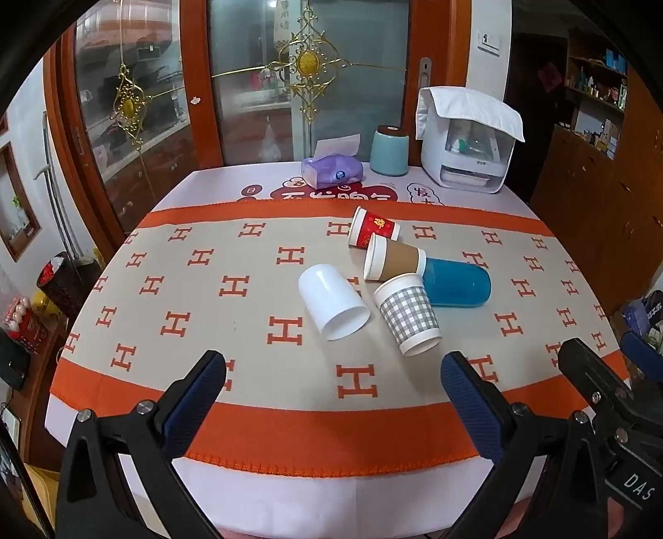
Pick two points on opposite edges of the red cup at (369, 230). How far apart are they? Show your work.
True size ~ 7.6 cm
Edge pixels: (351, 224), (396, 239)
Size in pixels = sqrt((396 - 351)**2 + (239 - 224)**2) = 47 px
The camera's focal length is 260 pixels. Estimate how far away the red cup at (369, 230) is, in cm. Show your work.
Distance = focal length * true size / size in pixels = 260 * 7.6 / 47 = 42.0 cm
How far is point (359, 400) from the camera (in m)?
0.265
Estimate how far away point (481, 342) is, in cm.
31.2
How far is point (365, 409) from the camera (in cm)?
25.7
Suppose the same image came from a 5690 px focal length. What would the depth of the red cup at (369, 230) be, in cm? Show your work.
Distance = focal length * true size / size in pixels = 5690 * 7.6 / 47 = 920.1 cm
